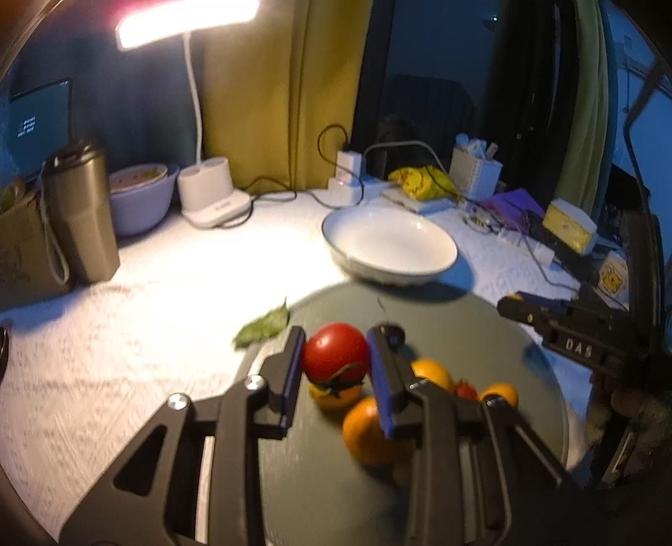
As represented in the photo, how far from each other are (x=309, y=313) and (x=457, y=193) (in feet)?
1.345

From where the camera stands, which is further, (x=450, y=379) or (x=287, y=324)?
(x=287, y=324)

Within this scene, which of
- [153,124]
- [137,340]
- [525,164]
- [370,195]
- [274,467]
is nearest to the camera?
[274,467]

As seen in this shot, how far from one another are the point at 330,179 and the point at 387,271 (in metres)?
0.303

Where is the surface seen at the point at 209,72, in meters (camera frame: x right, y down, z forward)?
(-0.191, -0.303, 0.270)

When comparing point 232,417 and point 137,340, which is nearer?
point 232,417

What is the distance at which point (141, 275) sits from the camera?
242 mm

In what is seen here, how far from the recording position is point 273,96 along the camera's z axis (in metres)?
0.328

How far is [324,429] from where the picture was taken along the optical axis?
0.503 feet

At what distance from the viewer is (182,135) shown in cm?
30.4

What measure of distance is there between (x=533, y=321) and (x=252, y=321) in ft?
0.778

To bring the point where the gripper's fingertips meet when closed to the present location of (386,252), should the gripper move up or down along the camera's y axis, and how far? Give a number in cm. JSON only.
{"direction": "up", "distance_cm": 6.0}

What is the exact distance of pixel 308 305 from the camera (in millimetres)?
246

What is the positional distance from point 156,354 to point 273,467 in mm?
135

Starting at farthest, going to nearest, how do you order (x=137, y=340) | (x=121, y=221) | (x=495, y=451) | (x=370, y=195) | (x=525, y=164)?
(x=525, y=164), (x=370, y=195), (x=121, y=221), (x=137, y=340), (x=495, y=451)

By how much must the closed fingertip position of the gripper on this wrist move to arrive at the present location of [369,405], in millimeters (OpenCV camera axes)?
(21, 46, 8)

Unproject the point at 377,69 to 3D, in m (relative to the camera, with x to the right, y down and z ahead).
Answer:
(0.092, -0.430, 0.419)

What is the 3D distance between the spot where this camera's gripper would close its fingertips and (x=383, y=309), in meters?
0.130

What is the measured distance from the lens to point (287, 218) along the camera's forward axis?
0.389 meters

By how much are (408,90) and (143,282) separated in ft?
2.173

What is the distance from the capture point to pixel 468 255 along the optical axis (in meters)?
0.357

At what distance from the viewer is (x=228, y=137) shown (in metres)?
0.359

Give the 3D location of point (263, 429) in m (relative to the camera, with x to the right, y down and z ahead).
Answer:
(-0.021, 0.046, 0.062)

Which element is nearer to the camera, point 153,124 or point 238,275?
point 238,275

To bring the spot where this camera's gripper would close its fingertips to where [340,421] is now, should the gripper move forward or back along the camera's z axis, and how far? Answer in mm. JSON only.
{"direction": "forward", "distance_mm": 29}

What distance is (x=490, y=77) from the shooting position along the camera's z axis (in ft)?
1.919

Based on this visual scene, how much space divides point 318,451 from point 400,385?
0.112 metres
